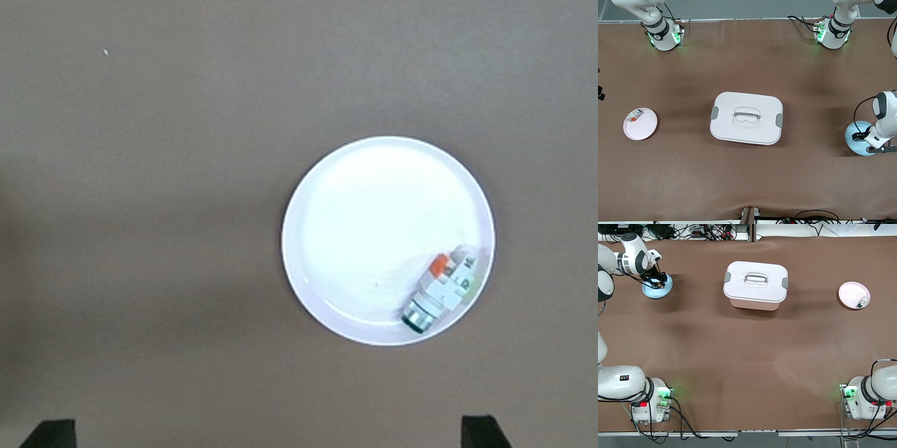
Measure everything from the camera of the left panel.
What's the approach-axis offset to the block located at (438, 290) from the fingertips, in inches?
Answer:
Roughly 15.0in
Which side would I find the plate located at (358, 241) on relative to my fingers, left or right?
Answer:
Right
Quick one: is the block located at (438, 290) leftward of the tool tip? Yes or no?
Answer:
No
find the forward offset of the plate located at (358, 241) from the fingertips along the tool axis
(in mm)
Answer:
Roughly 417mm
